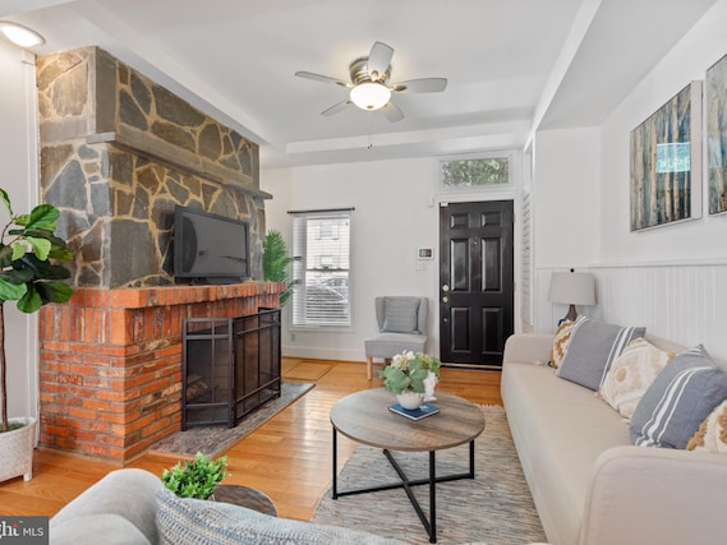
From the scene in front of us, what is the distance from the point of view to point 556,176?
11.5 ft

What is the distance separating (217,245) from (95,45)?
1.57 metres

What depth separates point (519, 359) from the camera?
2901mm

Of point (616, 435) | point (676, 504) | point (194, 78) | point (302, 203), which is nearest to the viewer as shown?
point (676, 504)

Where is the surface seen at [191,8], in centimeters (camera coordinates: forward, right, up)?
(222, -101, 155)

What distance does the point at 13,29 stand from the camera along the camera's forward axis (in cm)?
225

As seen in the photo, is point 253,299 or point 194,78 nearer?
point 194,78

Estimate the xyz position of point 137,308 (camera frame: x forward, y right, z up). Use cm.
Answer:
(239, -143, -23)

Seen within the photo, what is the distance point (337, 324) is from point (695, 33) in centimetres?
419

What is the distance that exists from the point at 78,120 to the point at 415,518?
3.09 metres

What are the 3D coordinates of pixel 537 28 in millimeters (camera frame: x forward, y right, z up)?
(2375, 1111, 1559)

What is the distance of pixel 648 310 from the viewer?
2355 mm

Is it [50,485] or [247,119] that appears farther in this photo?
[247,119]

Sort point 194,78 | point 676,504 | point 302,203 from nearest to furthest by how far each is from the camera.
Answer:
1. point 676,504
2. point 194,78
3. point 302,203

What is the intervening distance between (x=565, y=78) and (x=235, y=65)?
240cm

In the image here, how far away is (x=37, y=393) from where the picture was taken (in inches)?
100

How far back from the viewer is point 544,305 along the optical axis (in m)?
3.58

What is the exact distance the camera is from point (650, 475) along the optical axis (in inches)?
40.0

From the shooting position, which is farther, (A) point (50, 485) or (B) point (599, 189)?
(B) point (599, 189)

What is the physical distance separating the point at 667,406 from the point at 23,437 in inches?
124

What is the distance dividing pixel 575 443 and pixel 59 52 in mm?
3742

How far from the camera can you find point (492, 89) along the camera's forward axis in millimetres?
3227

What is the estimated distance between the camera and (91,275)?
2446 millimetres
